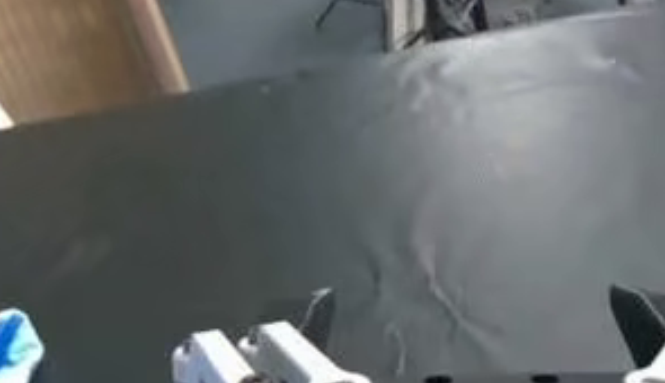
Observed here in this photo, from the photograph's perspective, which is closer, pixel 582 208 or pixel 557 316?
pixel 557 316

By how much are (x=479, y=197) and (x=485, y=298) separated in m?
0.087

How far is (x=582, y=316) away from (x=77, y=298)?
0.276m

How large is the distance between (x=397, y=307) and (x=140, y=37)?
1882 mm

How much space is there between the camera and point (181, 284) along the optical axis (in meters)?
0.422

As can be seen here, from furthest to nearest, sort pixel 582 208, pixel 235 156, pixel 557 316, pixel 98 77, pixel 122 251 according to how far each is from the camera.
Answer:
1. pixel 98 77
2. pixel 235 156
3. pixel 122 251
4. pixel 582 208
5. pixel 557 316

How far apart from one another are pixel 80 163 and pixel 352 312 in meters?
0.318

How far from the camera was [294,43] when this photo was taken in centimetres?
347.4

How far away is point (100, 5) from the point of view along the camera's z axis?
6.747 feet

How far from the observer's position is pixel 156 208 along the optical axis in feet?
1.662

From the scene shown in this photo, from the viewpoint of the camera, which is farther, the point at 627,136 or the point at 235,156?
the point at 235,156

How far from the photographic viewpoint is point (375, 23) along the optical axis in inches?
134.79

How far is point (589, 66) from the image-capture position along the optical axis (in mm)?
525

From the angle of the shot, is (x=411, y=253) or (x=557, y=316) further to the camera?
(x=411, y=253)

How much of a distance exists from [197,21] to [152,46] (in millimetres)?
2409

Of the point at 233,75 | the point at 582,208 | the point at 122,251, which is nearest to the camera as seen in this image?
the point at 582,208

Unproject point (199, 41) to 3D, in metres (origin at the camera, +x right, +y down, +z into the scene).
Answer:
(-0.663, -0.764, 3.847)

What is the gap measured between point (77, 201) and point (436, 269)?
282 mm

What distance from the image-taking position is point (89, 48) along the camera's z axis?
208.6 centimetres

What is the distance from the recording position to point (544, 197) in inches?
15.84

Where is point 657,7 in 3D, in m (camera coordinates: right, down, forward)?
(0.275, -0.155, 0.589)

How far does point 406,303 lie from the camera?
14.19 inches

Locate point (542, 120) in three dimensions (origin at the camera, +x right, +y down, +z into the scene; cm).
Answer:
(13.8, -4.6, 47.5)
